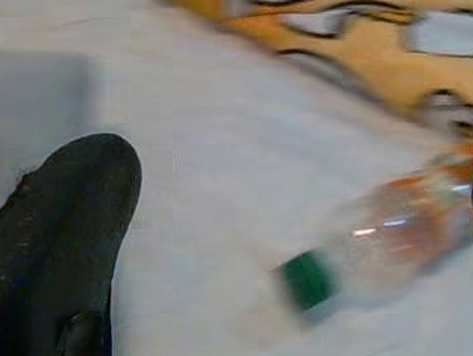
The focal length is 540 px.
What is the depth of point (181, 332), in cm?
29.9
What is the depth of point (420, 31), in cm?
47.6
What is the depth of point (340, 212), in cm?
37.1
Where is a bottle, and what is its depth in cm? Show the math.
Location: (399, 229)
Endpoints: (382, 187), (425, 267)
Size in the image = √((425 − 382)² + (267 − 187)²) = 91 px
True size ≈ 5.6 cm
Distance from the camera = focal length × true size ÷ size in the image = 540 × 5.6 ÷ 91 = 33.2 cm
